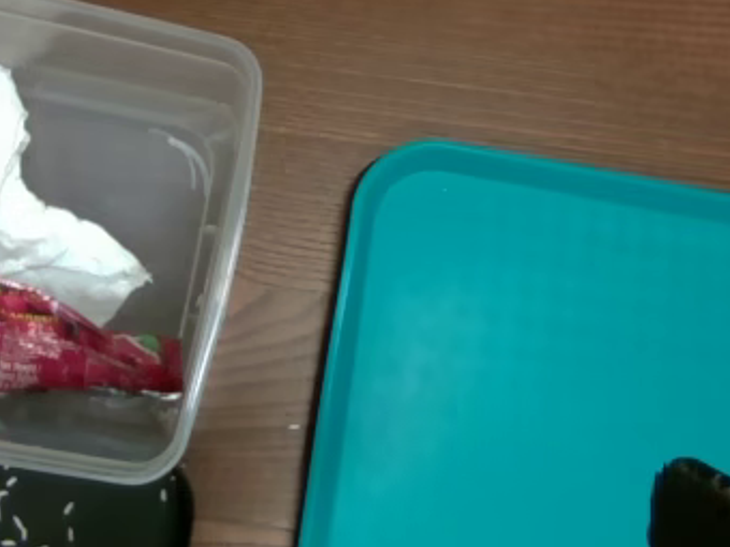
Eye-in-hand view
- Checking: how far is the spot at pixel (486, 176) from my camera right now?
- It's roughly 40.5 centimeters from the lens.
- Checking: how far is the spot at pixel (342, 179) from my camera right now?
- It's roughly 39.4 centimeters from the lens.
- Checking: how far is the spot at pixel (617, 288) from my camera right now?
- It's roughly 41.1 centimeters from the lens.
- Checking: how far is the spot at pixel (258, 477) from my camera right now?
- It's roughly 36.4 centimeters from the lens.
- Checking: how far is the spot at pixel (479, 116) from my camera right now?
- It's roughly 41.3 centimeters from the lens.
